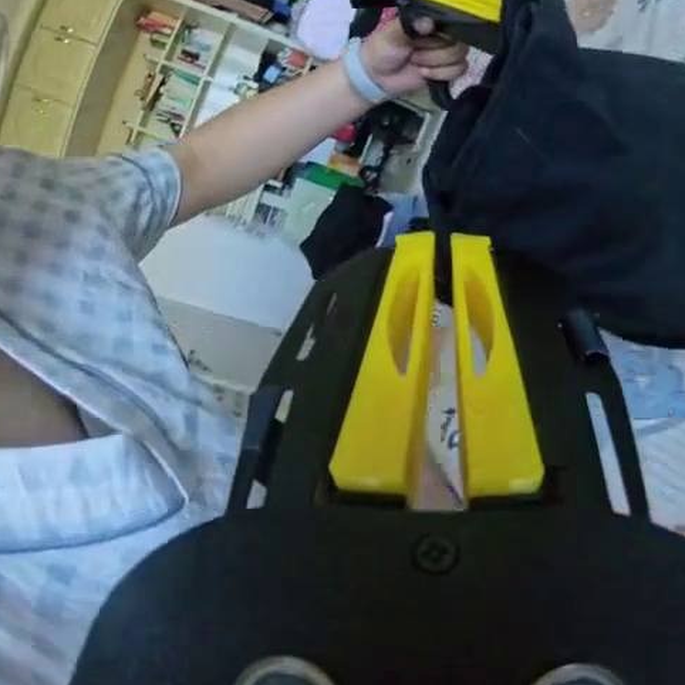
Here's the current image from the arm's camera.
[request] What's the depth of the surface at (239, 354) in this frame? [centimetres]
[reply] Maybe 265.9 centimetres.
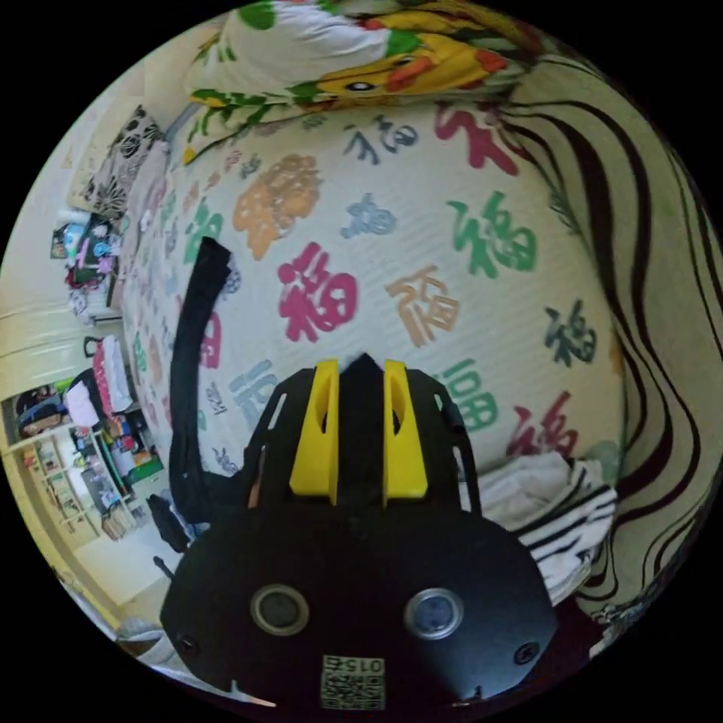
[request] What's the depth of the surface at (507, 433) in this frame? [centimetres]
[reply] Maybe 19.2 centimetres.
